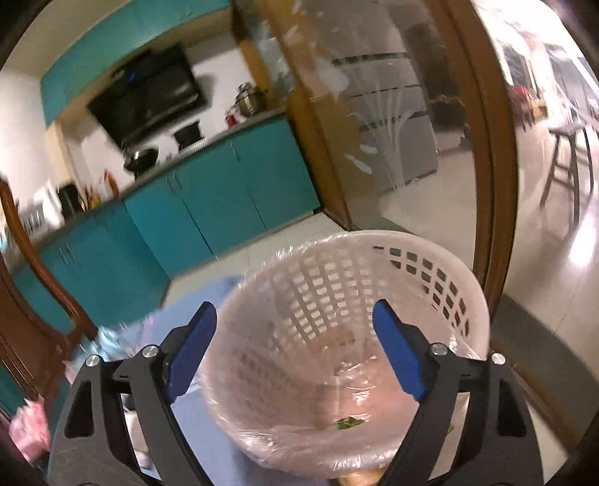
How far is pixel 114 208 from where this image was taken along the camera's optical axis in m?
1.146

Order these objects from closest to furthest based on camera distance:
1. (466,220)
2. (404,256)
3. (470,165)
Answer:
(404,256)
(470,165)
(466,220)

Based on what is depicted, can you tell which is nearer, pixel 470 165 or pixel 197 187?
pixel 470 165

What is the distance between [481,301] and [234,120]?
1948 millimetres

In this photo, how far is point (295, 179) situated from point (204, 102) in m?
1.041

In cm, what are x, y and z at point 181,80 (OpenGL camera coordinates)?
(-90.1, 127.2, -129.9)

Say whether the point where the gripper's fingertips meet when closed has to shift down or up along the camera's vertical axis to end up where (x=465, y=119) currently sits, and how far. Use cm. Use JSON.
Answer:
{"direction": "up", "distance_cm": 25.7}

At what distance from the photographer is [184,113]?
153.3 cm

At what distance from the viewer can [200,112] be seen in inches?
62.42

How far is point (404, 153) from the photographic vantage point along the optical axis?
52.3cm

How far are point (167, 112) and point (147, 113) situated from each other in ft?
0.599

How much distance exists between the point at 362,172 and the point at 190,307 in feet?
2.412

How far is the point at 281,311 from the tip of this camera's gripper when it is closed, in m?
0.207

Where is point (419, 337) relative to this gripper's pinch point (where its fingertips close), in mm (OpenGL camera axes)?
(50, -3, 49)

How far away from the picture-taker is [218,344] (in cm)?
22.8

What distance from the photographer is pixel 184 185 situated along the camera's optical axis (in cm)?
134.7

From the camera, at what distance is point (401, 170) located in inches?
22.71

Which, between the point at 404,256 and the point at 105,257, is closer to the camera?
the point at 404,256

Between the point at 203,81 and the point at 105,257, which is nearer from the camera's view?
the point at 105,257

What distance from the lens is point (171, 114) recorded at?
146.8 cm

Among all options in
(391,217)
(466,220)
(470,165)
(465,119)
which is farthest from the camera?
(391,217)

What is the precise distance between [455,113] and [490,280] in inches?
13.91

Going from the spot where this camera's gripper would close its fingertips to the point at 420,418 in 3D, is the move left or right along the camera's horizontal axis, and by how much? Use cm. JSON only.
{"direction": "right", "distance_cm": 3.4}

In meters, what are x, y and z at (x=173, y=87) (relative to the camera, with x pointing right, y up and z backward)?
(-0.973, 1.236, -1.332)

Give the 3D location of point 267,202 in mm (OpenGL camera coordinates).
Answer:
(-197, 273, -1532)

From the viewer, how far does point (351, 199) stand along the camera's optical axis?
107.8 centimetres

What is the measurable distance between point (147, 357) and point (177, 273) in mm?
1738
